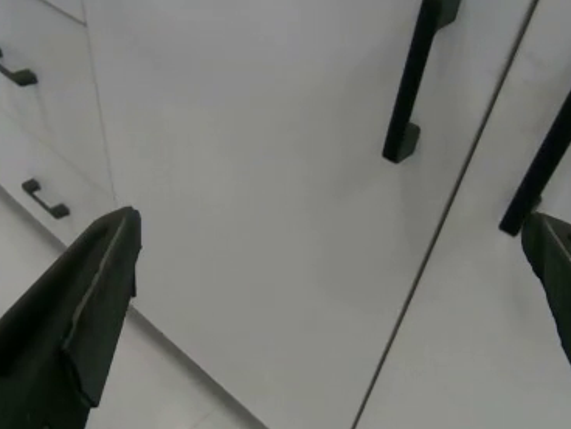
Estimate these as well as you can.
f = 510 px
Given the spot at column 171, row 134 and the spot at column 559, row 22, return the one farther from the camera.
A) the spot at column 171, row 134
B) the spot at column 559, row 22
A
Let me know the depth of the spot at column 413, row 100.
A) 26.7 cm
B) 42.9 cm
A
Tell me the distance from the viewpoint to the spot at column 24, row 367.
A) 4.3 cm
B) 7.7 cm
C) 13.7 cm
B
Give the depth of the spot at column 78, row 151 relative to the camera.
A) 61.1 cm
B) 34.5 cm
A
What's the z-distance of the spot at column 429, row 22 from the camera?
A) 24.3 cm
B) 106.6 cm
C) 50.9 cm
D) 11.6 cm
A
